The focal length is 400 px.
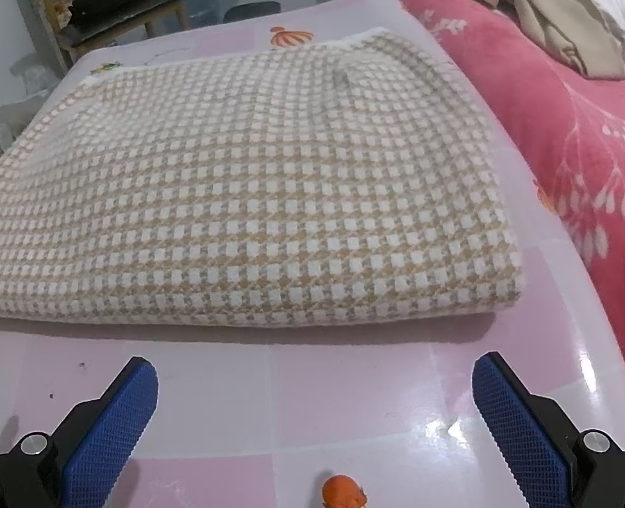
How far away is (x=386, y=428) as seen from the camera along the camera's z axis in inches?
7.59

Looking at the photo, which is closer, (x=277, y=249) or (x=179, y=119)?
(x=277, y=249)

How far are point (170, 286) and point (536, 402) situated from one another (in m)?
0.192

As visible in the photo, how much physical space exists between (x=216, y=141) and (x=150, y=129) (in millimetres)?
63

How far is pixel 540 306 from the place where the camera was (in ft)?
0.716

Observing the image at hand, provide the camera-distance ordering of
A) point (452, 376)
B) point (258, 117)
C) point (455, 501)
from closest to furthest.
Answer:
point (455, 501)
point (452, 376)
point (258, 117)

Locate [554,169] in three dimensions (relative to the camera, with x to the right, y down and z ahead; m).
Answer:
(0.209, -0.073, 0.288)

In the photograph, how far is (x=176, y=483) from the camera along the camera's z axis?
0.586ft

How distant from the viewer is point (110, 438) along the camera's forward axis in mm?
77

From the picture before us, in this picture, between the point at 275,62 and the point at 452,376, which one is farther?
the point at 275,62

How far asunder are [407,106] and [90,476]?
11.60 inches

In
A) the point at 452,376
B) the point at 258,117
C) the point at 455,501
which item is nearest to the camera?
the point at 455,501

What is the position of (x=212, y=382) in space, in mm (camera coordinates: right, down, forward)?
(-58, 75, 216)

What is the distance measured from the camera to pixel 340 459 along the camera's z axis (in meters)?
0.184

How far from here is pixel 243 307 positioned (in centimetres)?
21.4

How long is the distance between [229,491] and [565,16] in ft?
2.027

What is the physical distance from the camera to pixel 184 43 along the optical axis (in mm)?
536

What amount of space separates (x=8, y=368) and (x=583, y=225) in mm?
459

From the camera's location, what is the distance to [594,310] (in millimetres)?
212

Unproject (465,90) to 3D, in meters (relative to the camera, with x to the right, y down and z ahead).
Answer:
(0.119, -0.127, 0.271)

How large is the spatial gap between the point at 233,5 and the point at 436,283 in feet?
5.845

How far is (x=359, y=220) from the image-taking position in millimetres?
225
